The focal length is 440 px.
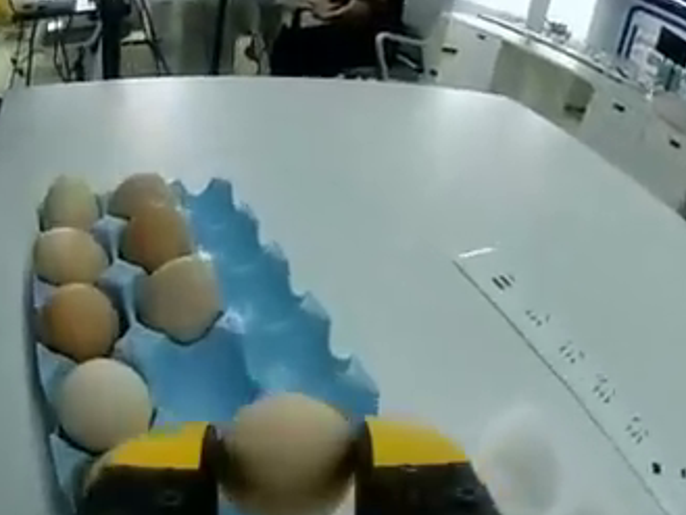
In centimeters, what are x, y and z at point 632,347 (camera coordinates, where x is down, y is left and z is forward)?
(8.3, -25.6, 31.8)

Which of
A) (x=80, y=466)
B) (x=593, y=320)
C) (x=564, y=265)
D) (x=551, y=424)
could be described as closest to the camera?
(x=80, y=466)

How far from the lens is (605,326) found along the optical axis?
332 millimetres

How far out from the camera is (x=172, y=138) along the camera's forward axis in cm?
40.8

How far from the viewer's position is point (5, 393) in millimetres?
165

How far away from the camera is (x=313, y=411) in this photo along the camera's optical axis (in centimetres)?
11.3

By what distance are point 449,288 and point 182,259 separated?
20.2cm

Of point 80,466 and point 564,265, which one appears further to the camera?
point 564,265

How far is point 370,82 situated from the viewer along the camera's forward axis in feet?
2.39

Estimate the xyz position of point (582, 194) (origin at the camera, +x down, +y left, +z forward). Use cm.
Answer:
(-8.1, -34.9, 56.1)

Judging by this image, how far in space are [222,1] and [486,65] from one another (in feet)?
6.47

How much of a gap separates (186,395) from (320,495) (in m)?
0.10

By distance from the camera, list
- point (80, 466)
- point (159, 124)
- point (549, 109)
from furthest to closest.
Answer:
point (549, 109) > point (159, 124) > point (80, 466)

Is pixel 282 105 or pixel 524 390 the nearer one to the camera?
pixel 524 390

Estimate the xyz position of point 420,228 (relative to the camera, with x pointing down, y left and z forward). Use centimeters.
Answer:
(-2.5, -6.8, 38.1)

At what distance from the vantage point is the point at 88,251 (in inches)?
8.03

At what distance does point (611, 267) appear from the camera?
0.41 metres

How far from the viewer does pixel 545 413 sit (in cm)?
24.7

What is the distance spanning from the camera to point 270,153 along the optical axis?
1.406 feet

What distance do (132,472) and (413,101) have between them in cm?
71.2

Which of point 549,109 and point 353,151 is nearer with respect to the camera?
point 353,151

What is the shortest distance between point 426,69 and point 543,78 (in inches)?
63.51

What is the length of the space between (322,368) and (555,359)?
183 mm
